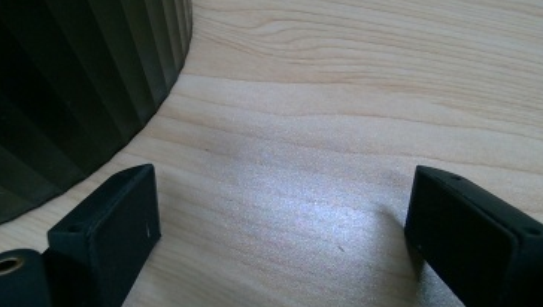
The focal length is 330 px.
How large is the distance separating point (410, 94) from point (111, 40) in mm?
110

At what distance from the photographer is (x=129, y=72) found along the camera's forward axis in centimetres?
9.6

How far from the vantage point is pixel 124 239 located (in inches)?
2.72

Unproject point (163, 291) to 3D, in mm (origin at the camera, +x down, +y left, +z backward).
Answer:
(40, 32, -92)

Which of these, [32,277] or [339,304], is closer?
[32,277]

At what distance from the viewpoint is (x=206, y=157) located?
11.5 cm

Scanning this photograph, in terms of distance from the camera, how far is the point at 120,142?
11.0 cm

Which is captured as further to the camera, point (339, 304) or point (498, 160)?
point (498, 160)

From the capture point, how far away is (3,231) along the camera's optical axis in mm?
98

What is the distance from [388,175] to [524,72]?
83 mm

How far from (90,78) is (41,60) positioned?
15mm

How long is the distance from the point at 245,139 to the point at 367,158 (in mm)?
44

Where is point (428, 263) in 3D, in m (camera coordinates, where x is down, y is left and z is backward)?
(0.031, -0.044, -0.093)

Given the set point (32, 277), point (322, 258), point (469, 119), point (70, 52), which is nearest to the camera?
point (32, 277)

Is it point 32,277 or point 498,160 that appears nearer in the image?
point 32,277

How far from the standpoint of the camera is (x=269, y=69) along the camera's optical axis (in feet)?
0.448

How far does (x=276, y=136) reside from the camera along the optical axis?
0.120 m

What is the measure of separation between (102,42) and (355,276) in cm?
9.6

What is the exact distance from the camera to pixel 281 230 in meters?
0.103

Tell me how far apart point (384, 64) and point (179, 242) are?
10.9 centimetres

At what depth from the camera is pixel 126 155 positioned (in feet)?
0.373

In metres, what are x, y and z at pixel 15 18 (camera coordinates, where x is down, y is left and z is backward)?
(-0.026, 0.050, -0.061)

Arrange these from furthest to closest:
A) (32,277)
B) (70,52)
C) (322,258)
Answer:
1. (322,258)
2. (70,52)
3. (32,277)
